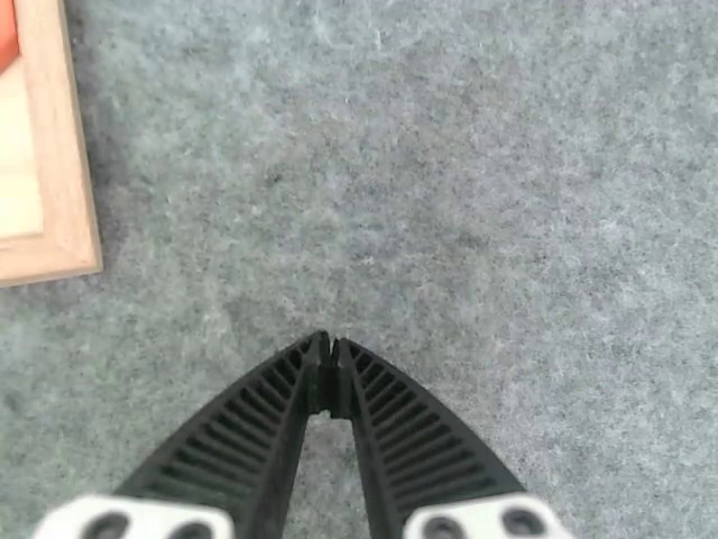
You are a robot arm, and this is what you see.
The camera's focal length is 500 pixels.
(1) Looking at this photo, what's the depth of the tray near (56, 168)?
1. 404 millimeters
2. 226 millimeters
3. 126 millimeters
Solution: 3
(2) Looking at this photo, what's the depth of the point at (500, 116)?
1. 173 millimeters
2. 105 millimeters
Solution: 1
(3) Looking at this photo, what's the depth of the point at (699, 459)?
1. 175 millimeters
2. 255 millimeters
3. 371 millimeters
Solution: 1
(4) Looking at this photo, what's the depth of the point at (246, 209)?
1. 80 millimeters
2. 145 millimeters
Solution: 2
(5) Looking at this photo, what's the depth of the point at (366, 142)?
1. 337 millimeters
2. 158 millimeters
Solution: 2
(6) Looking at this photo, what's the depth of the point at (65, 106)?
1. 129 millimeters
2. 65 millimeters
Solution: 1
